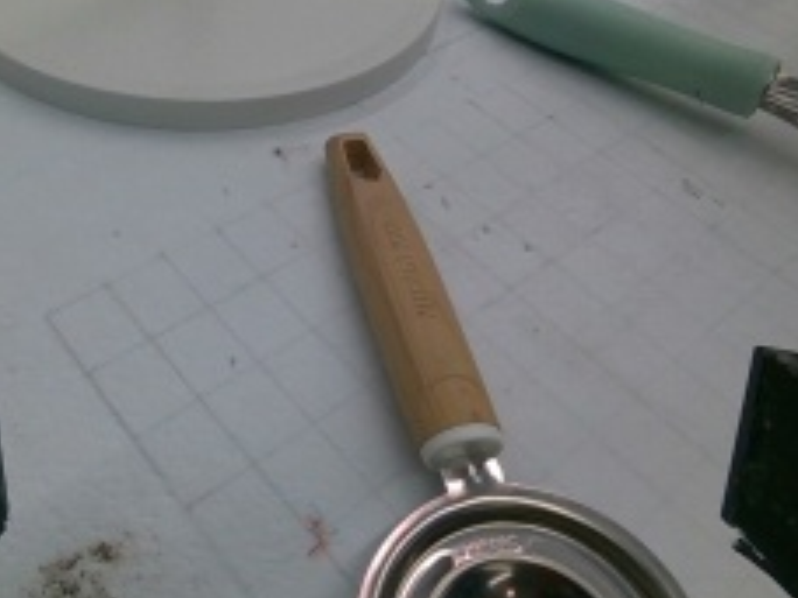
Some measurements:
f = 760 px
**Suppose a lens blur is added that grows stronger with distance from the camera. Which of the wooden handle at (442,400) or the mint-green handle at (551,12) would be more blurred?**
the mint-green handle

**Which half of the photo, right or left, would you crop off to keep the mint-green handle at (551,12)?**
left

